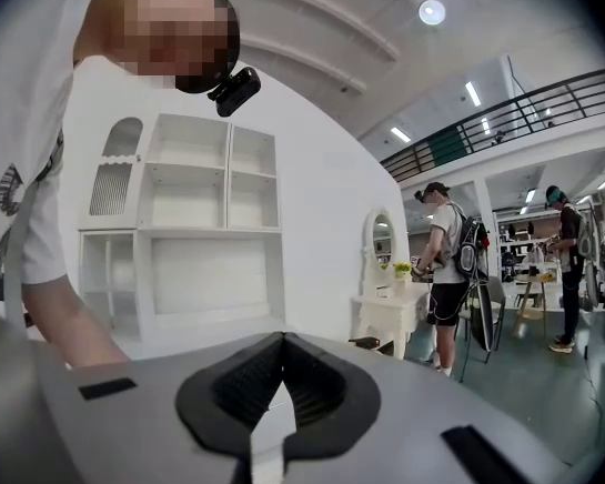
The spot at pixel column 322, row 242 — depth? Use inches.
Estimated at 50.6 inches.

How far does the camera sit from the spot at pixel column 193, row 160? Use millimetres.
About 874 millimetres.

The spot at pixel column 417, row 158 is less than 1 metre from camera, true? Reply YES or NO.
NO

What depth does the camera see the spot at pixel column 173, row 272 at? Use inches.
That's 29.9 inches.

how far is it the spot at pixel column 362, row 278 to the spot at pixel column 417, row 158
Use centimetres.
They're about 360.2 centimetres apart.

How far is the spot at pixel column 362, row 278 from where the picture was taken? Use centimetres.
Estimated at 148.6 centimetres.

